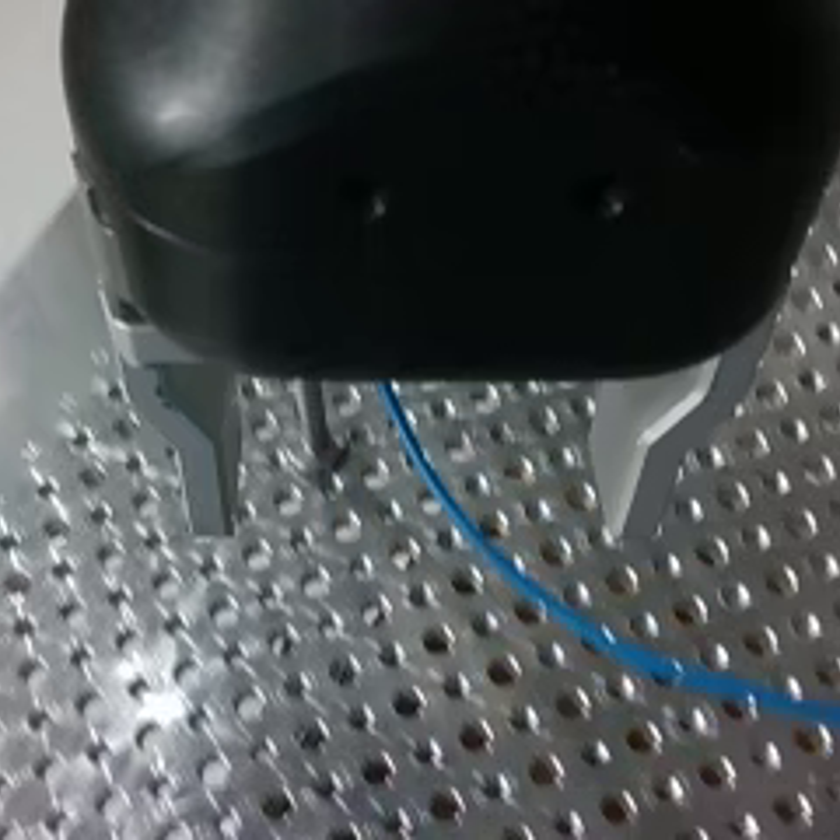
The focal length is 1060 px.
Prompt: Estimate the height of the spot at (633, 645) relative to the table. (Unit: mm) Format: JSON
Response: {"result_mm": 0}

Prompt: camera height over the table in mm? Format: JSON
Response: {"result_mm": 296}

